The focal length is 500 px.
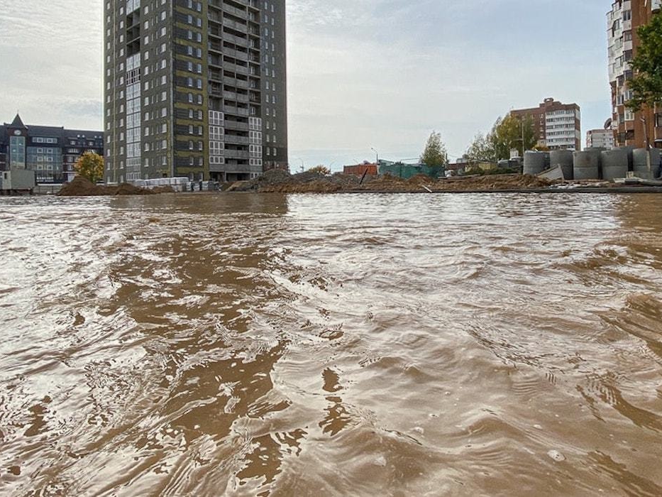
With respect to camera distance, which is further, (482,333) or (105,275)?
(105,275)

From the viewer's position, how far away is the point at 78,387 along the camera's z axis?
2.27 meters

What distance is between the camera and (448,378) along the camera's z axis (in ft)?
6.93

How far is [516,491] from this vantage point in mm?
1328

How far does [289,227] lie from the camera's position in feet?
31.2

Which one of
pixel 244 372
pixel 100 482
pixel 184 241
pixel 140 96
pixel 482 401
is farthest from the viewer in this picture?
pixel 140 96

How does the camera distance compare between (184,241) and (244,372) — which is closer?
(244,372)

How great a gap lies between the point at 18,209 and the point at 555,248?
19419 millimetres

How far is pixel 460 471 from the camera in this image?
56.5 inches

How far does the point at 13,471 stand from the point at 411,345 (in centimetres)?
170

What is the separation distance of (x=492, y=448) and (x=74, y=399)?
1677 mm

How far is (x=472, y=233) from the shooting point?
23.9ft

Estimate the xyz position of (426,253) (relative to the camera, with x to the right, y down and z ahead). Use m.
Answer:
(1.07, 0.05, 5.60)

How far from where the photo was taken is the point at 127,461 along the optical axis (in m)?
1.63

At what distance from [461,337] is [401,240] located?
14.1 ft

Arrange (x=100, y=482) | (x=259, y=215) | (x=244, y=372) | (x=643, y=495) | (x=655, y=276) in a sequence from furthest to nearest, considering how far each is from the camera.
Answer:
1. (x=259, y=215)
2. (x=655, y=276)
3. (x=244, y=372)
4. (x=100, y=482)
5. (x=643, y=495)

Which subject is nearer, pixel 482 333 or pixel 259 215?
pixel 482 333

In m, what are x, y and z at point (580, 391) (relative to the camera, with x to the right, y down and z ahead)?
(0.96, 0.55, 1.89)

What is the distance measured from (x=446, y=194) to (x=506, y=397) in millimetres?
22065

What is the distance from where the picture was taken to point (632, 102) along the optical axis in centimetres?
2134

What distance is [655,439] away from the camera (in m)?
1.52

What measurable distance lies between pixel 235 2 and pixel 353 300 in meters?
86.5

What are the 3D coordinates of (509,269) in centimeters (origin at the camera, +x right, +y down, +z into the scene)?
(159, 19, 439)
